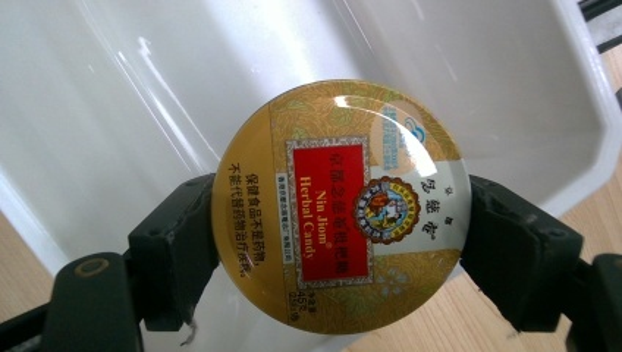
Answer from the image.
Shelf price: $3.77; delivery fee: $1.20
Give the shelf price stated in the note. The shelf price is $3.77.
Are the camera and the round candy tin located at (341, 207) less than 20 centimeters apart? Yes
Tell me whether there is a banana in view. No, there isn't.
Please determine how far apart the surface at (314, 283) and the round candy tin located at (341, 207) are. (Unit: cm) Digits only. 2.2
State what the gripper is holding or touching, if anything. The gripper is holding a round gold tin of Nin Jiom Herbal Candy.
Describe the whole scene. A black gripper holds a round gold candy tin with a red label between its two fingers. Below it is a shiny white plastic tray or bin. The tray rests on a light wood-look surface, with some dark items at the upper right edge.
